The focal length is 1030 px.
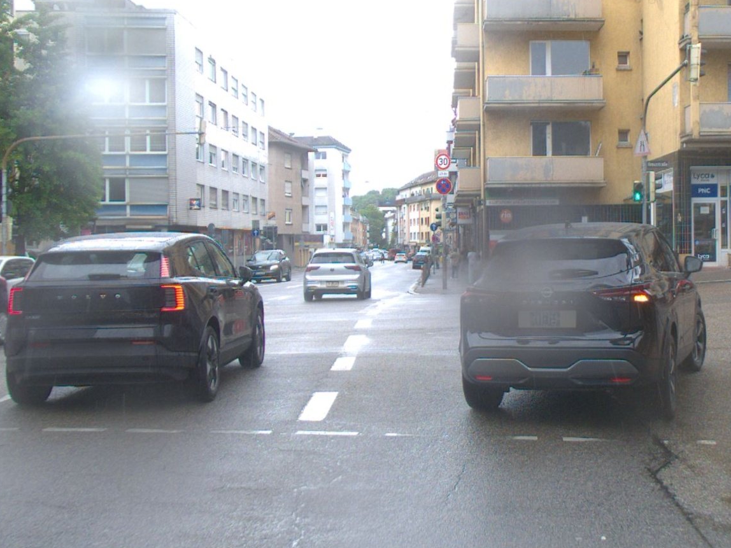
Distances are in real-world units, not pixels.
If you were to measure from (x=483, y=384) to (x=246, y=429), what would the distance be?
1.95 m

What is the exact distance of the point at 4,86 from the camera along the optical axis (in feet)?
155

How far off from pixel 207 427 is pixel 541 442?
273 centimetres

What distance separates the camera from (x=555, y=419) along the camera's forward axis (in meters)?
8.07

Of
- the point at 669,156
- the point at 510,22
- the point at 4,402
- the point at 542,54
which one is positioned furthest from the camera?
the point at 542,54

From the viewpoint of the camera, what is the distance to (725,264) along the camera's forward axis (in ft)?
109

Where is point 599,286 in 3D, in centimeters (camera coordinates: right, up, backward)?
(183, -9, -795)

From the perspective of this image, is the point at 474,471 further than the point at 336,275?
No

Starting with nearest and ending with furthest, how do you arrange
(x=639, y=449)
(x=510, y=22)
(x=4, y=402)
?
(x=639, y=449) → (x=4, y=402) → (x=510, y=22)

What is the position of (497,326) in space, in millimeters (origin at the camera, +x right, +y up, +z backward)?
(1055, -403, -8190)

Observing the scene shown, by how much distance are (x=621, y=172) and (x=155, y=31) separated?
1338 inches

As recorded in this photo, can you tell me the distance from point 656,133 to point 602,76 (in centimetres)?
301

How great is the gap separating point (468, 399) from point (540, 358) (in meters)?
0.66

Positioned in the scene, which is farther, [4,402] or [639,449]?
[4,402]

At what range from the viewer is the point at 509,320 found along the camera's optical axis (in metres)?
8.15

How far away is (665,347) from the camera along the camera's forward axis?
311 inches

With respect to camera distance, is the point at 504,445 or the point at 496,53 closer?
the point at 504,445

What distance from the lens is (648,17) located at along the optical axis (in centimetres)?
3737

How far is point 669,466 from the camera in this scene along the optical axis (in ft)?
25.4

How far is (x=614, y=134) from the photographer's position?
3869 cm

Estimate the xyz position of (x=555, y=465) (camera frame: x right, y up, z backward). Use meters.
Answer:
(1.46, -1.41, -7.88)

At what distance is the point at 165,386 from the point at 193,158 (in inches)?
2301

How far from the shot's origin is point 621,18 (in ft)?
127
